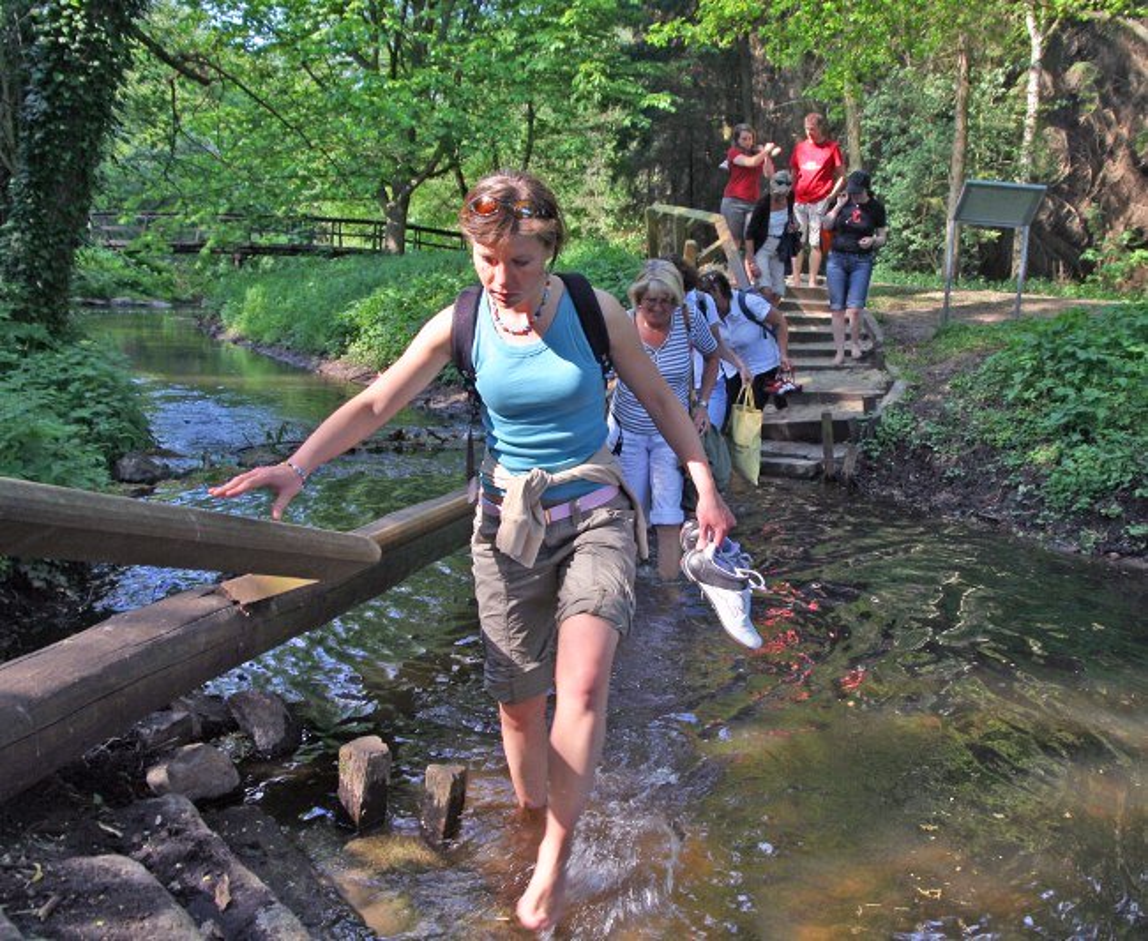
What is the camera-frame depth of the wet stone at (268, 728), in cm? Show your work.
Opposite edges: (249, 689), (288, 755)
Physical size parallel to the image plane ≈ 31.9 cm
Size in the image = √((288 − 249)² + (755 − 689)²) = 77 px
Focal length ≈ 1040 px
Depth = focal length × physical size / size in the image = 1040 × 31.9 / 77 = 430.9 cm
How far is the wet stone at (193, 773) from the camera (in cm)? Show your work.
Opposite edges: (145, 778), (237, 769)
Physical size parallel to the image plane ≈ 32.9 cm
Size in the image = √((237 − 145)² + (778 − 769)²) = 92 px
Depth = focal length × physical size / size in the image = 1040 × 32.9 / 92 = 371.9 cm
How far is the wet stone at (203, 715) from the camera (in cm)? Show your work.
Opposite edges: (190, 692), (228, 733)
Physical size parallel to the image plane ≈ 23.5 cm
Size in the image = √((228 − 190)² + (733 − 692)²) = 56 px
Depth = focal length × physical size / size in the image = 1040 × 23.5 / 56 = 436.4 cm
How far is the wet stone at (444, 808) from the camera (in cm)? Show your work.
Opposite edges: (446, 763), (437, 844)
Physical size parallel to the image plane ≈ 29.1 cm
Size in the image = √((446 − 437)² + (844 − 763)²) = 81 px
Depth = focal length × physical size / size in the image = 1040 × 29.1 / 81 = 373.6 cm
